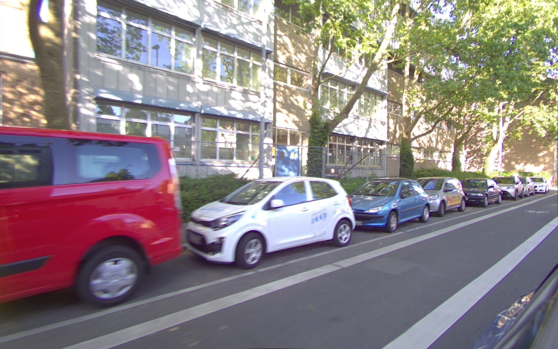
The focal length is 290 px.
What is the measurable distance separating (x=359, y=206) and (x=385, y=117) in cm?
1881

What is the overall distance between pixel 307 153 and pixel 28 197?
466 inches

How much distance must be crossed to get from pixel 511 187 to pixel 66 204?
22955mm

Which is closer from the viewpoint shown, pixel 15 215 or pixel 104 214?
pixel 15 215

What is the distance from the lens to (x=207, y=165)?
540 inches

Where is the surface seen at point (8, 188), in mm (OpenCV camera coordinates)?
(-2567, 158, 2773)

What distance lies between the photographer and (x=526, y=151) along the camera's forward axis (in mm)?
38458

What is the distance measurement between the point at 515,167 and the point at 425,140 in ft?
61.6

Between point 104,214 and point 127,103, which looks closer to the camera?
point 104,214

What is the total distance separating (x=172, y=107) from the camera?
12.4 meters

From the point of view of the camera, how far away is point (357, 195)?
857 centimetres

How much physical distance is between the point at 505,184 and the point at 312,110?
1433 cm

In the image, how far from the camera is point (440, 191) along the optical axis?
428 inches

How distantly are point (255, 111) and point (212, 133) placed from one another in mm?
2774

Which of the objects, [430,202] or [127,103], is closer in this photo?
[430,202]

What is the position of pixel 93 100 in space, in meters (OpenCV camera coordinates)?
(-6.74, -2.51, 10.69)

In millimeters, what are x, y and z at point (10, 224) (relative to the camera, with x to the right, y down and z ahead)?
(-2538, 494, 2759)

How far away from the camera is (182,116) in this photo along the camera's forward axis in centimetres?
1325

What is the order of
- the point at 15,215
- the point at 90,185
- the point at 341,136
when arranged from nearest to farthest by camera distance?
the point at 15,215 → the point at 90,185 → the point at 341,136

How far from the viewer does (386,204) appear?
7600 millimetres

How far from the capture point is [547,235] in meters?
7.06

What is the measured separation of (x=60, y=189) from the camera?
304 centimetres

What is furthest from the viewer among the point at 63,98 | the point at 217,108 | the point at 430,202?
the point at 217,108
